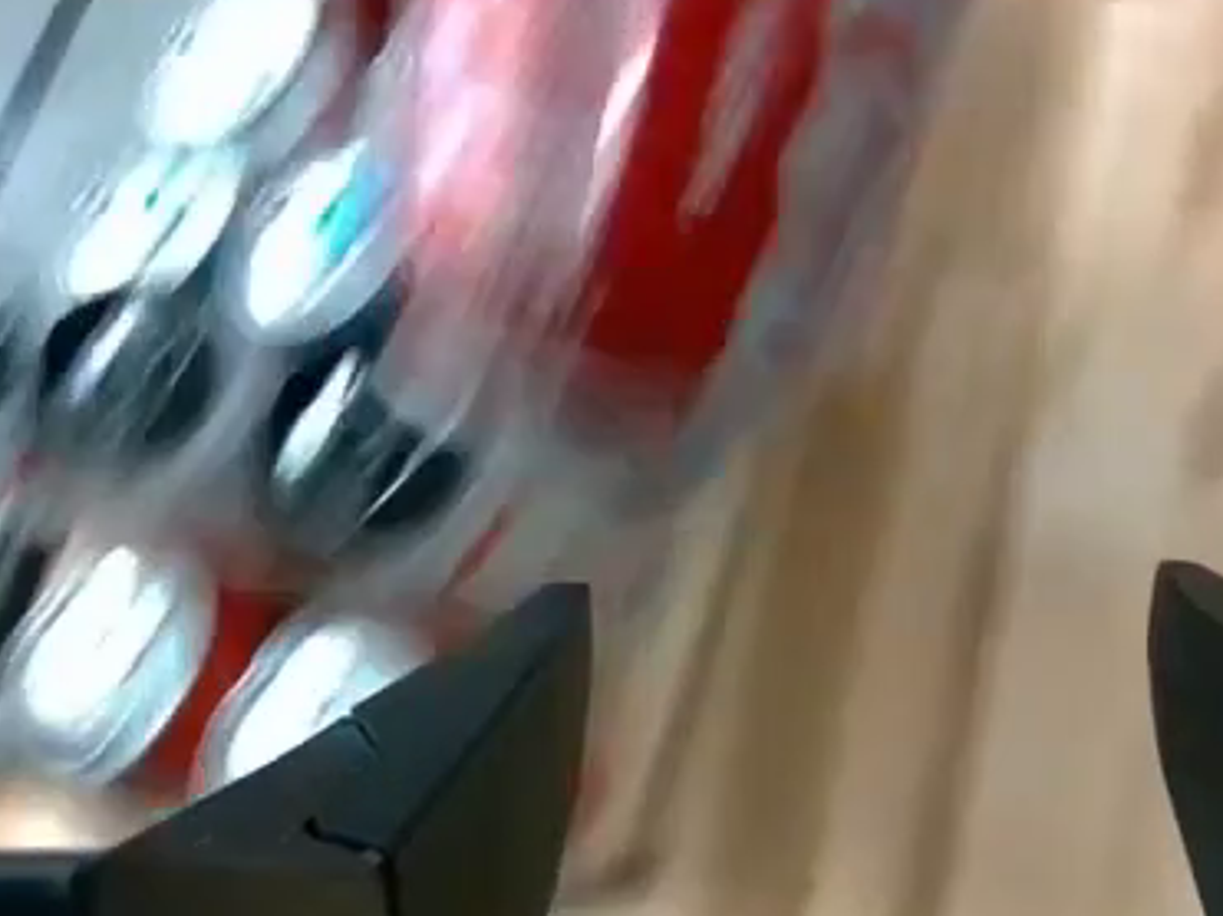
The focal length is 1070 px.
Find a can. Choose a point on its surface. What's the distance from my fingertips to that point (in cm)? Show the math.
Where the fingertips would meet: pixel (831, 633), depth ~ 11.0 cm
Can: pixel (334, 657), depth ~ 24.8 cm
Forward = object depth - fingertip depth = 24.8 - 11.0 = 13.8 cm
Right of the fingertips ~ -10.3 cm
Down from the fingertips ~ 3.0 cm
Straight-line distance = sqrt(forward**2 + right**2 + down**2) = sqrt(13.8**2 + (-10.3)**2 + 3.0**2) = 17.5 cm
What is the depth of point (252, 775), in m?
0.067
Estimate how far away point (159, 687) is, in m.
0.257
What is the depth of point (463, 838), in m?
0.072
